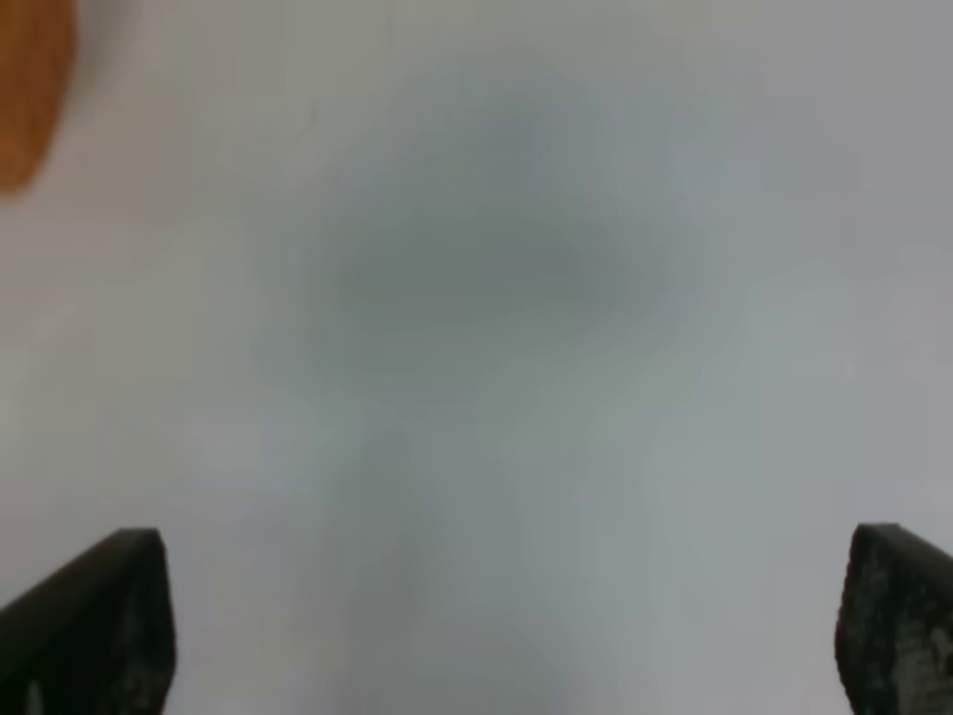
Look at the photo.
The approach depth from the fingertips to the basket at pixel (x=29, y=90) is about 30.4 cm.
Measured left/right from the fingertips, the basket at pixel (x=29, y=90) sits 18.2 cm to the left.
